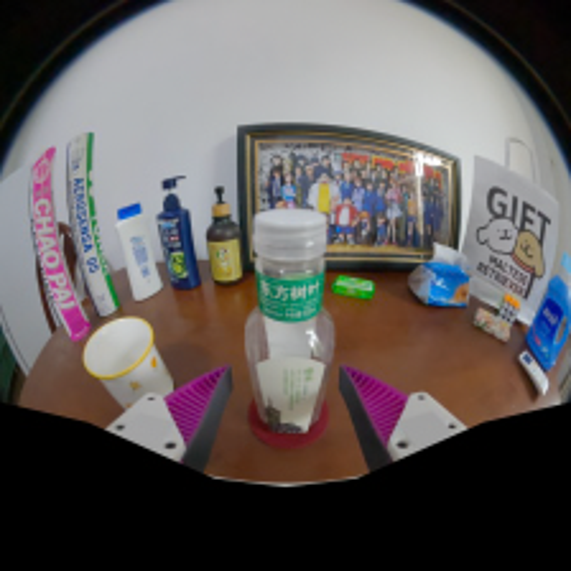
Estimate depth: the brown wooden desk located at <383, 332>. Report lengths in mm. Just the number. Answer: 331
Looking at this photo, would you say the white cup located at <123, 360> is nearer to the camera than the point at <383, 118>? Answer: yes
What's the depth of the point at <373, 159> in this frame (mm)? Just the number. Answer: 439
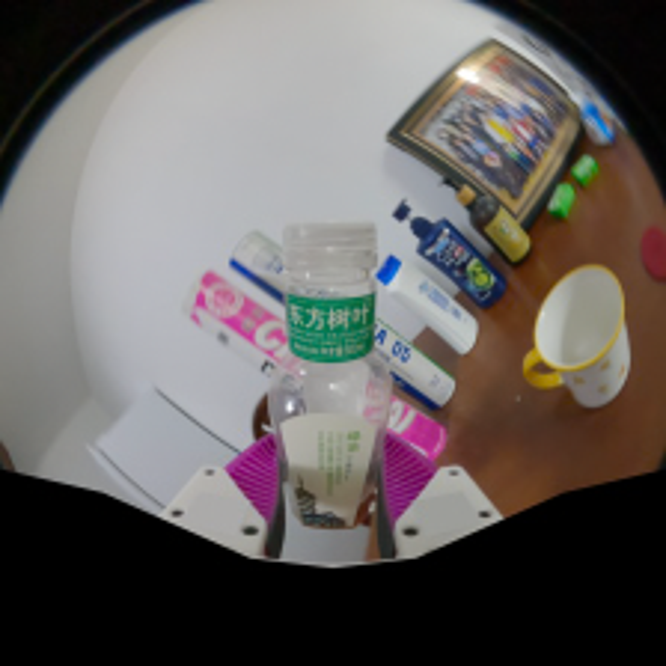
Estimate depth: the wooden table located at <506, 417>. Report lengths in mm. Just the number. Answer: 241
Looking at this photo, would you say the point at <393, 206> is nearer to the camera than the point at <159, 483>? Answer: yes
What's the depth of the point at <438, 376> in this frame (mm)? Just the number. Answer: 367
